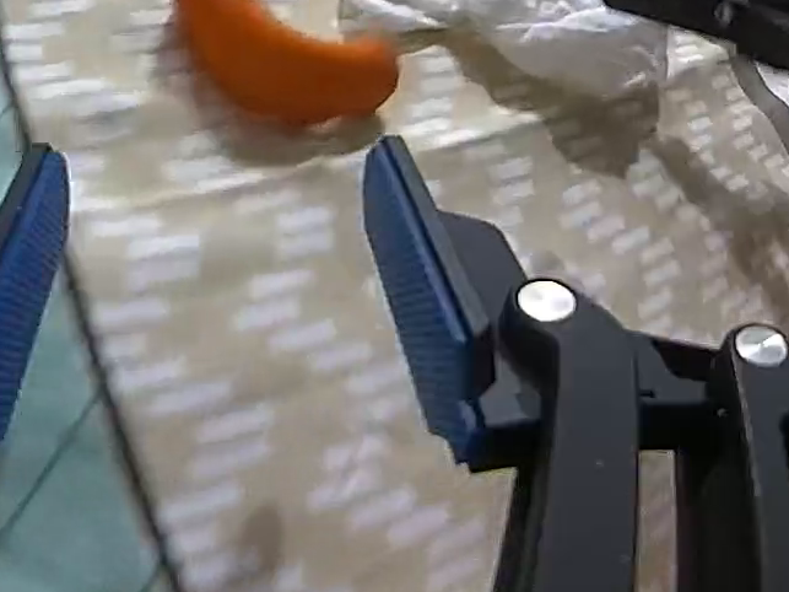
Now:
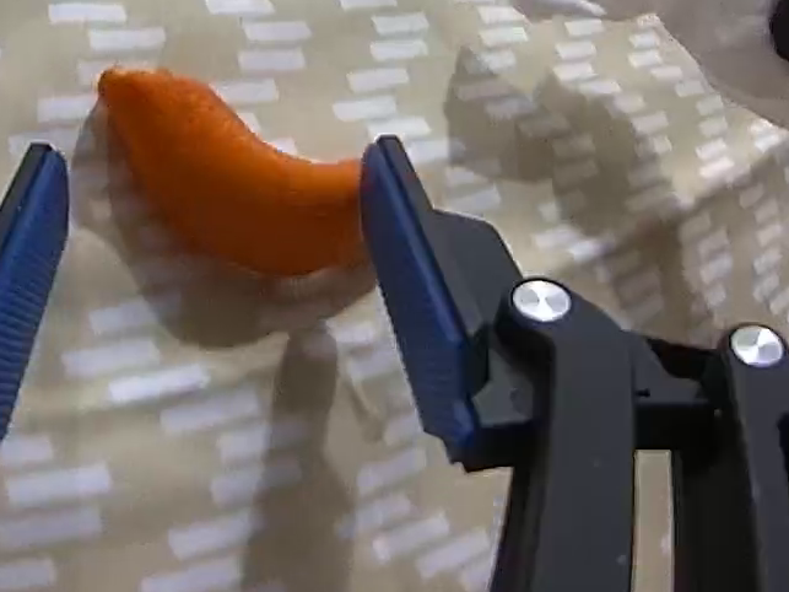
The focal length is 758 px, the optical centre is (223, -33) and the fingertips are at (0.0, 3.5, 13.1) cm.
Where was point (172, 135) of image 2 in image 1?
[230, 17]
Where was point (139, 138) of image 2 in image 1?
[205, 23]
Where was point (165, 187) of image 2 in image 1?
[223, 57]
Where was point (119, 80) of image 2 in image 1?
out of view
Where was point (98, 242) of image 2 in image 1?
[173, 101]
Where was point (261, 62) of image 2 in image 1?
out of view
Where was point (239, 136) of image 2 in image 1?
[275, 22]
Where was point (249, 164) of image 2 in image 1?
[283, 38]
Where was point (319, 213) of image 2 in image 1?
[335, 73]
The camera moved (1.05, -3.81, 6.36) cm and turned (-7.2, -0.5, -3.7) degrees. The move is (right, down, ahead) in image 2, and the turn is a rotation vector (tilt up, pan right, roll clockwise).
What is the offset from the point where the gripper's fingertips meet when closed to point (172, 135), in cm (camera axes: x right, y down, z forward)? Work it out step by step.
Same point in image 1: (230, 17)
Lens distortion: small
With the camera's turn undone = (230, 17) rotated by (7.2, 0.5, 3.7) degrees = (236, -78)
Shift in y = -78 - 135 = -213 px
Pixels from centre = -78 - (-33) = -45 px
Depth = (focal length * move down - pixels from centre * move ahead) / shift = (758 * (-3.81) - (-45) * 6.36) / (-213) = (-2887.98 - (-286.2)) / (-213) = -2601.78 / (-213) = 12.2 cm
Right of the camera = (x - centre x) * depth / focal length = (172 - 223) * 12.2 / 758 = -0.8 cm
Down from the camera = (y - centre y) * depth / focal length = (135 - (-33)) * 12.2 / 758 = 2.7 cm
Offset = (right, down, depth) - fingertips = (-0.8, 2.7, 12.2) - (0.0, 3.5, 13.1) = (-0.8, -0.8, -0.9) cm
Between the fingers? yes
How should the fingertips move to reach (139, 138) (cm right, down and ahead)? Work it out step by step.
Same point in image 1: (205, 23)
Lens distortion: small
With the camera's turn undone = (205, 23) rotated by (7.2, 0.5, 3.7) degrees = (211, -73)
Shift in y = -73 - 138 = -211 px
Pixels from centre = -73 - (-33) = -40 px
Depth = (focal length * move down - pixels from centre * move ahead) / shift = (758 * (-3.81) - (-40) * 6.36) / (-211) = (-2887.98 - (-254.4)) / (-211) = -2633.58 / (-211) = 12.5 cm
Right of the camera = (x - centre x) * depth / focal length = (139 - 223) * 12.5 / 758 = -1.4 cm
Down from the camera = (y - centre y) * depth / focal length = (138 - (-33)) * 12.5 / 758 = 2.8 cm
Offset = (right, down, depth) - fingertips = (-1.4, 2.8, 12.5) - (0.0, 3.5, 13.1) = (-1.4, -0.7, -0.6) cm
Between the fingers? yes
